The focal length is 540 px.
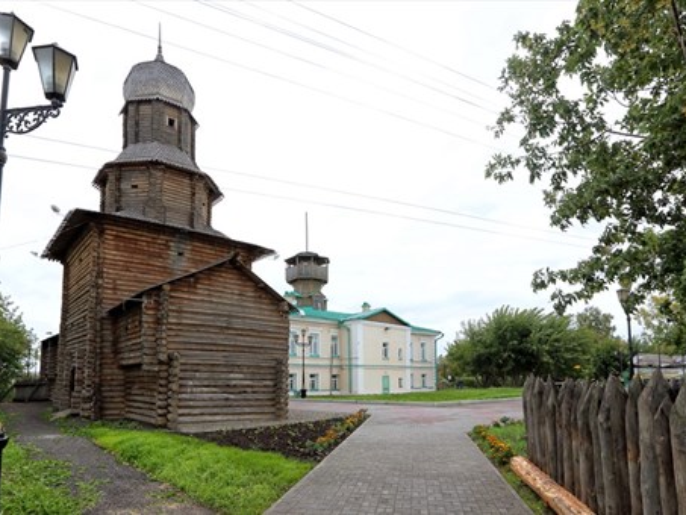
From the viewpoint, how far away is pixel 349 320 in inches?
1822

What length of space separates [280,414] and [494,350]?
32.2 m

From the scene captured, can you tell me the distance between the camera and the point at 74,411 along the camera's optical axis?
66.3 ft

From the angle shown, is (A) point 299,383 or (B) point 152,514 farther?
(A) point 299,383

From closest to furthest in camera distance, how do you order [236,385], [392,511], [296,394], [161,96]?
[392,511], [236,385], [161,96], [296,394]

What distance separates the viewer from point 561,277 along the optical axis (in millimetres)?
7421

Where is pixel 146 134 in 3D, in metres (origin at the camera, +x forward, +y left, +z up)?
(24.07, 8.83, 5.52)

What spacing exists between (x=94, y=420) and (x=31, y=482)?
1115 cm

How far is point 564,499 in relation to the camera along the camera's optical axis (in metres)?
5.99

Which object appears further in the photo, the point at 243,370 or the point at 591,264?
the point at 243,370

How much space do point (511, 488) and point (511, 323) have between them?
41.6 metres

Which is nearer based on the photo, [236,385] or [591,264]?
[591,264]

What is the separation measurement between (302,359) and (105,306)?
83.3 ft

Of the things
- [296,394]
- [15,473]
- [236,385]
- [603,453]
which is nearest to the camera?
[603,453]

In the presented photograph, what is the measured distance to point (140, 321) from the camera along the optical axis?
670 inches

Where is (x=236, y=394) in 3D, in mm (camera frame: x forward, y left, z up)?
(17928, 3533, -4558)

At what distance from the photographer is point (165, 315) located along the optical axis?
16.4m

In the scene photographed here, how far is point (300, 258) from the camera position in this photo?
53.9m

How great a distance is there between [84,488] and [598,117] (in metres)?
8.99

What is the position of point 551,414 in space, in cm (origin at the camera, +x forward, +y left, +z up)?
(713, -272, -205)

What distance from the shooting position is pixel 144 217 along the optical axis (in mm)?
22374

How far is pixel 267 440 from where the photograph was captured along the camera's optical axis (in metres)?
13.1

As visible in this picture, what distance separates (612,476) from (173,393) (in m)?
13.6
